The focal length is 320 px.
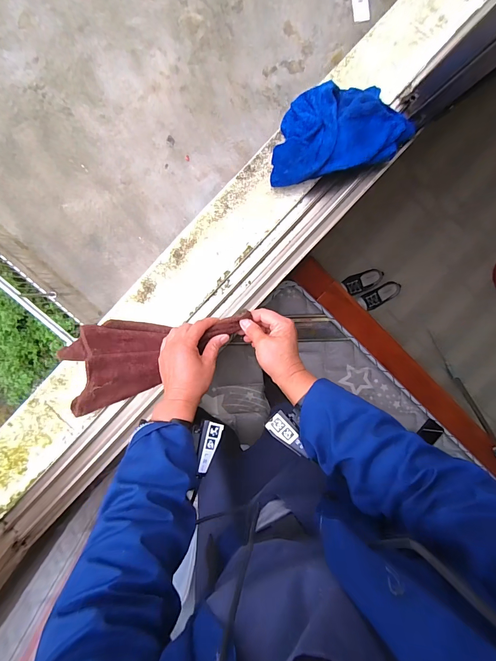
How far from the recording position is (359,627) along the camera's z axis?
0.176m

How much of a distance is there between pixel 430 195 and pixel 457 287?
1.553 ft

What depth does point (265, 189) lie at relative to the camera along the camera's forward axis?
1.734 feet

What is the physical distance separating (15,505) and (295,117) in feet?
2.592

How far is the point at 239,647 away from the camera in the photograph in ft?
0.646

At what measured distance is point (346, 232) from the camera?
164.7 cm

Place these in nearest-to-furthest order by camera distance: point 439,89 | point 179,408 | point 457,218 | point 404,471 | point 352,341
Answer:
point 404,471 → point 179,408 → point 439,89 → point 352,341 → point 457,218

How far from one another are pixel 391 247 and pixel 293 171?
4.063 ft

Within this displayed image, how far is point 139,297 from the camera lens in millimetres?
534

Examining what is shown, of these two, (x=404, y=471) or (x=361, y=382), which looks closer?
(x=404, y=471)

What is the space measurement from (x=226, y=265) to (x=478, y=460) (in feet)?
3.994

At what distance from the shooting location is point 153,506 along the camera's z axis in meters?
0.321

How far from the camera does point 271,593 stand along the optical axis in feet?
0.748

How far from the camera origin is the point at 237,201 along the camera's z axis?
52.9 cm

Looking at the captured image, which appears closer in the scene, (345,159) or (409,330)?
(345,159)

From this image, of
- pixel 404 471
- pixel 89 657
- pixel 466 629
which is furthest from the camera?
pixel 404 471

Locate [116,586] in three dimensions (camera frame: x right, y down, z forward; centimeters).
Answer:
(-11.1, 21.7, 27.3)

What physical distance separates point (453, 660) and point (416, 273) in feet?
5.476

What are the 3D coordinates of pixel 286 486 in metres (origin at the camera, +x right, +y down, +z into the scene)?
(0.057, 0.231, 0.476)

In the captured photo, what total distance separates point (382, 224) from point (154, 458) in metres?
1.533

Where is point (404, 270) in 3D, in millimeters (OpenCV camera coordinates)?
(767, -296, 1578)

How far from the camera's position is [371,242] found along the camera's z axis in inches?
61.05

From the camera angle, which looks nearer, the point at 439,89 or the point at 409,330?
the point at 439,89
